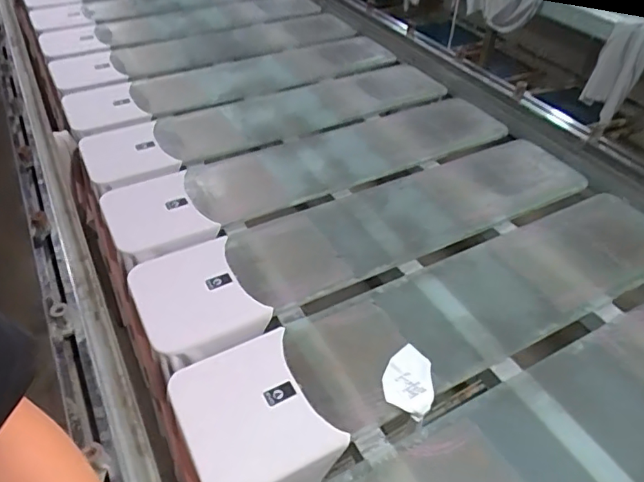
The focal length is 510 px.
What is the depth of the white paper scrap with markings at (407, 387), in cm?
70.5
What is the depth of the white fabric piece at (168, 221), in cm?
95.2
